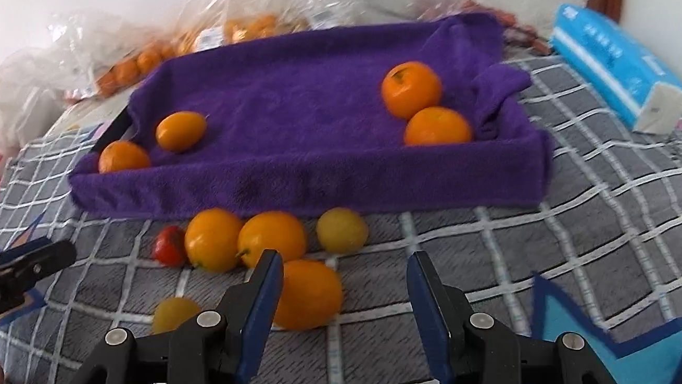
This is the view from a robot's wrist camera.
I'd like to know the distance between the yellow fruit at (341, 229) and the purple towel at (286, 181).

3.9 cm

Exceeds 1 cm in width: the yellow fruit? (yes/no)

Yes

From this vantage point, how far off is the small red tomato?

15.3 cm

